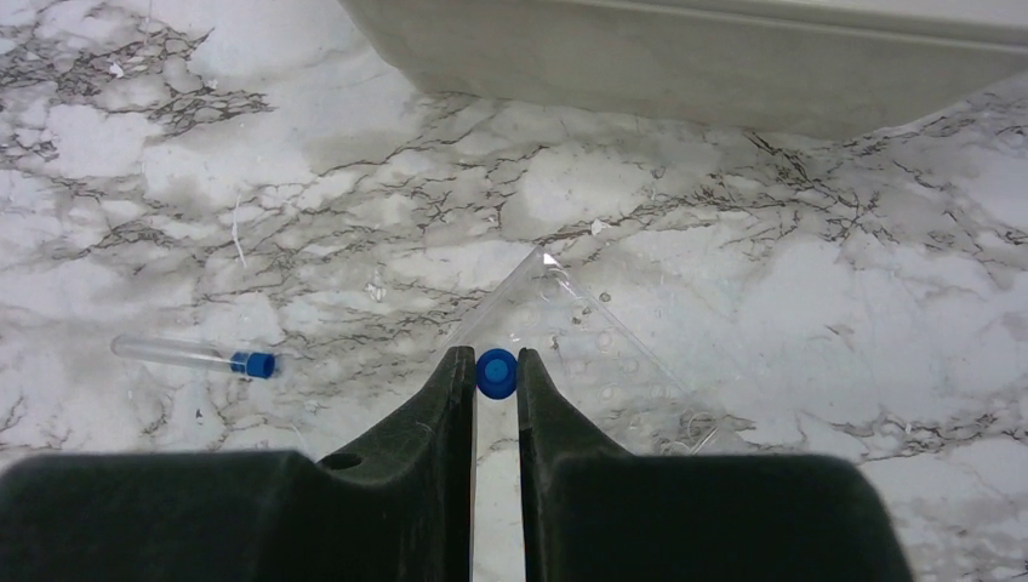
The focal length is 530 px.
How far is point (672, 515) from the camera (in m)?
0.03
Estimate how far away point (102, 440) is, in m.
0.28
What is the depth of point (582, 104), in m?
0.27
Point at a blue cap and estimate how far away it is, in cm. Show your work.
Position in the image: (497, 363)
Edges: (497, 348), (497, 399)
Apparent span = 399 - 348 = 51 px
True span ≈ 1.4 cm
Depth = focal length * true span / apparent span = 530 * 1.4 / 51 = 14.5 cm
